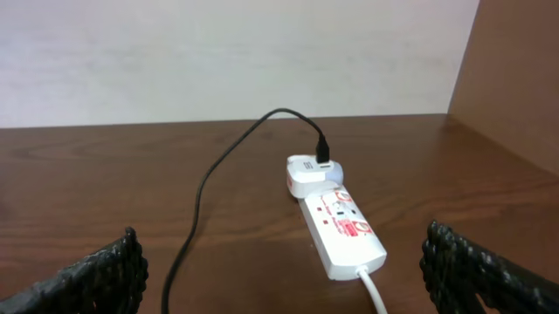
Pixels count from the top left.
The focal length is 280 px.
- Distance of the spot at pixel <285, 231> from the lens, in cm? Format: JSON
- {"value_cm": 33.7}
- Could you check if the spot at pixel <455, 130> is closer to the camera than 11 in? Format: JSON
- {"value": false}
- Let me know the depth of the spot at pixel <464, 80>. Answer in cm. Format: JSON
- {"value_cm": 63.4}
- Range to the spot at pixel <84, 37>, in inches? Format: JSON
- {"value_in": 19.3}
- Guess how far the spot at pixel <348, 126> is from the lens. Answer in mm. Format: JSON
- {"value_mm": 610}
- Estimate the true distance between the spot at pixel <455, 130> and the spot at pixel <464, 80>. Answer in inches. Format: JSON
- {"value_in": 4.8}
